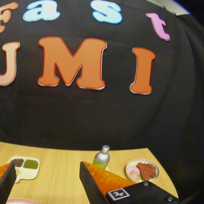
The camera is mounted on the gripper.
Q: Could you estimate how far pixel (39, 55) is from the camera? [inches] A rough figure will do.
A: 22 inches
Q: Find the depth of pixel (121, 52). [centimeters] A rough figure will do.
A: 64 centimeters
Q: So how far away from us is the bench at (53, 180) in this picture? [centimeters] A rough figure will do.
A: 40 centimeters
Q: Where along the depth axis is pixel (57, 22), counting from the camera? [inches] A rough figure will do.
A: 21 inches
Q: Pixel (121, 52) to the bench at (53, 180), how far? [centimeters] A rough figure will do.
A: 76 centimeters
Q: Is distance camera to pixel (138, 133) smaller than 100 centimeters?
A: yes
